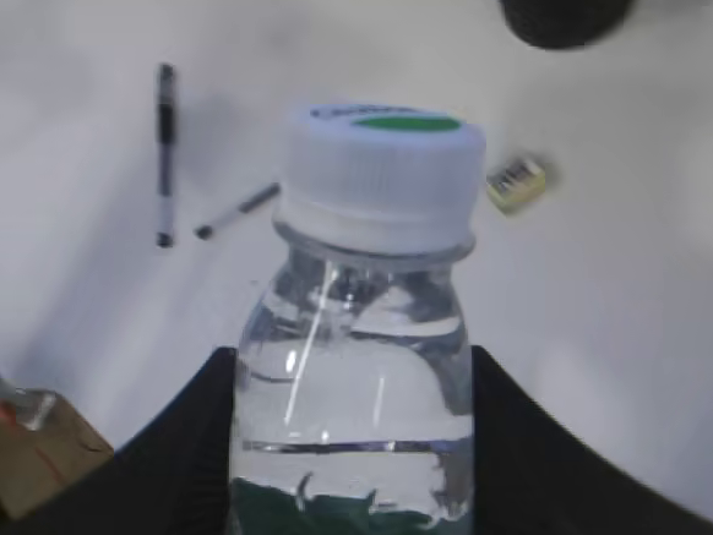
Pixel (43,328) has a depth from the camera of 47.7 centimeters.
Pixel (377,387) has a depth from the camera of 10.6 centimeters.
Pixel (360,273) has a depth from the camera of 10.6 centimeters.
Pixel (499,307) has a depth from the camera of 33.7 centimeters.
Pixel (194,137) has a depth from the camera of 46.3 centimeters.
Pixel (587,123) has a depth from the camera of 34.3 centimeters.
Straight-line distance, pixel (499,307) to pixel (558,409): 6.0 centimeters.
